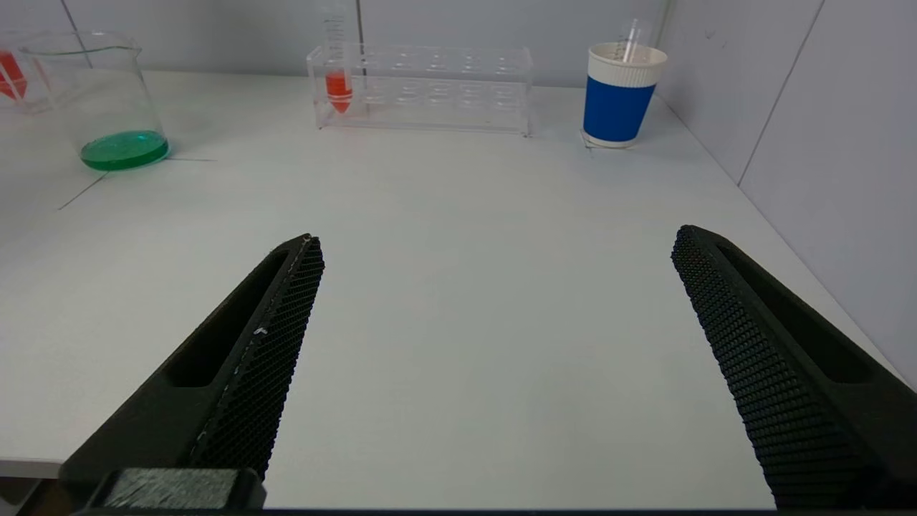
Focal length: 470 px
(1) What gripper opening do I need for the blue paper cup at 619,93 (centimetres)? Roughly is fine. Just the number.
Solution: 6
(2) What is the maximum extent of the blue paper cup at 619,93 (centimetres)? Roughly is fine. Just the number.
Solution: 9
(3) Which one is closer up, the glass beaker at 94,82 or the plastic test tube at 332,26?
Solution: glass beaker
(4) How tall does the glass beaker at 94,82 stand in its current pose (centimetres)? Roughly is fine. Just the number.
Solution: 10
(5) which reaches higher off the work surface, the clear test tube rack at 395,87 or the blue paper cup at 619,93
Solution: blue paper cup
